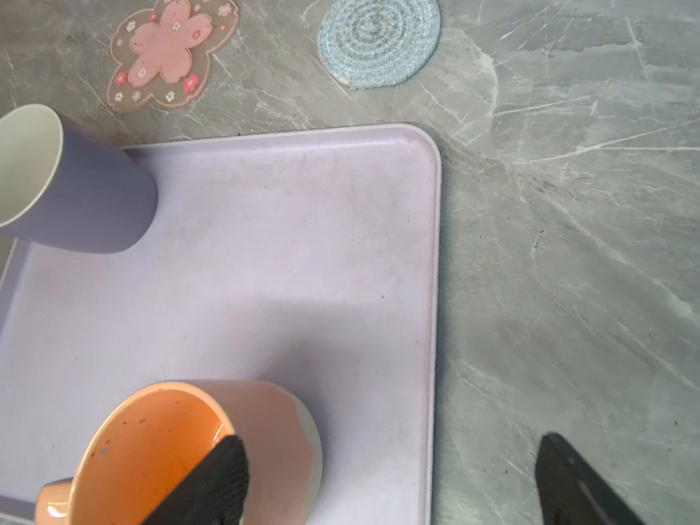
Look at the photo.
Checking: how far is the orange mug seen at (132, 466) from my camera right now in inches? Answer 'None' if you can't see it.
roughly 8.7 inches

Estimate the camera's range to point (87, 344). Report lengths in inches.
roughly 13.6 inches

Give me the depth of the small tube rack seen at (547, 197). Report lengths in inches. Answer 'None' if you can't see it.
None

